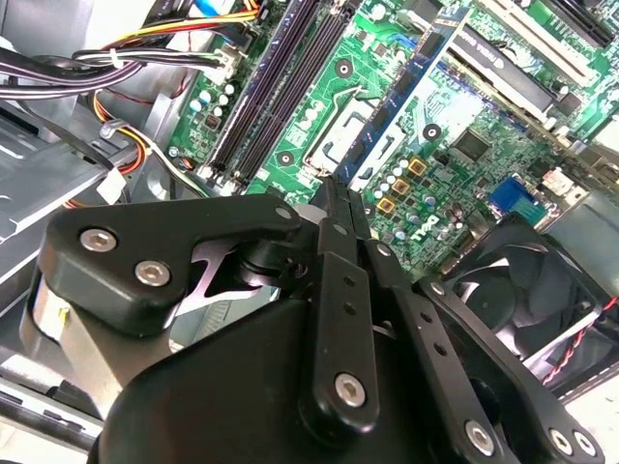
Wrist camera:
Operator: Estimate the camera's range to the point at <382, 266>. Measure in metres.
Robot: 0.117
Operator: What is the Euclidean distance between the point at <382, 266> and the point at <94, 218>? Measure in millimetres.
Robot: 78
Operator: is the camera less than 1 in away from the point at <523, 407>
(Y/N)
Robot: N
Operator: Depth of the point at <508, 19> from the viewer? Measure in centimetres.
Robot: 21.9
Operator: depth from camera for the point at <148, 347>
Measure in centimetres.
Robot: 7.0
